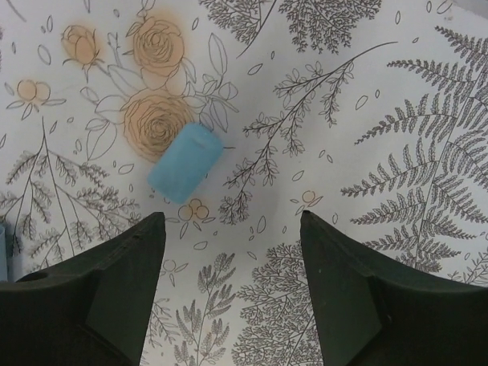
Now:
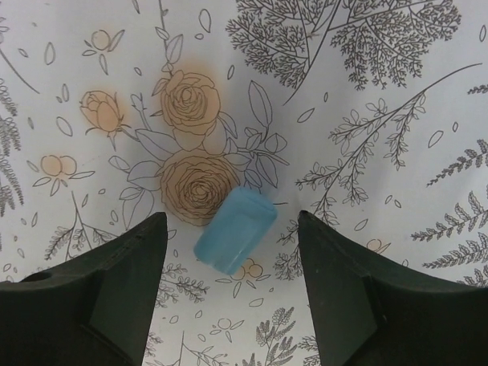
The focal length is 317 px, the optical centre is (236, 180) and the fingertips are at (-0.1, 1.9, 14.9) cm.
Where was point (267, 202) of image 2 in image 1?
[215, 137]
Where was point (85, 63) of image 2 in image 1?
out of view
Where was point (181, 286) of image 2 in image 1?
[133, 222]
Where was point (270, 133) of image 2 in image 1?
[224, 81]
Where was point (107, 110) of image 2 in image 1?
[85, 44]
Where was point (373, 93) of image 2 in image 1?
[311, 56]
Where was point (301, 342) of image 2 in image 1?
[239, 291]
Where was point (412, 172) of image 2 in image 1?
[342, 130]
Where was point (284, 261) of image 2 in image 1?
[228, 204]
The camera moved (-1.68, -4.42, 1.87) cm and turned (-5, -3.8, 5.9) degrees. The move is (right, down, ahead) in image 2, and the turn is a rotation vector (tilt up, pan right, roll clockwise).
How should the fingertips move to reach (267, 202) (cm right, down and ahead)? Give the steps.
Match in image 1: (215, 137)
Lens distortion: small
Without the rotation = (215, 137) rotated by (5, 3.8, -5.9) degrees = (230, 110)
Shift in y = 110 − 202 = -92 px
Pixels from centre = 110 − 180 = -70 px
Depth = (focal length × move down − pixels from centre × move ahead) ÷ shift = (317 × (-4.42) − (-70) × 1.87) ÷ (-92) = (-1401.14 − (-130.9)) ÷ (-92) = -1270.24 ÷ (-92) = 13.8 cm
Right of the camera = (x − centre x) × depth ÷ focal length = (267 − 236) × 13.8 ÷ 317 = 1.3 cm
Down from the camera = (y − centre y) × depth ÷ focal length = (202 − 180) × 13.8 ÷ 317 = 1.0 cm
From the fingertips = (right, down, depth) − fingertips = (1.3, 1.0, 13.8) − (-0.1, 1.9, 14.9) = (1.4, -0.9, -1.1) cm
If I closed now, would that point be between the fingertips? maybe
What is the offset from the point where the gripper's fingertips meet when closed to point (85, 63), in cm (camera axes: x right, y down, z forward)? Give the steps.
Match in image 1: out of view, so can't triangulate
Depth by eye ≈ 13.3 cm
Right of the camera = (x − centre x) × depth ÷ focal length = (85 − 236) × 13.3 ÷ 317 = -6.3 cm
Down from the camera = (y − centre y) × depth ÷ focal length = (63 − 180) × 13.3 ÷ 317 = -4.9 cm
From the fingertips = (right, down, depth) − fingertips = (-6.3, -4.9, 13.3) − (-0.1, 1.9, 14.9) = (-6.2, -6.8, -1.6) cm
If I closed now, would that point be between the fingertips? no
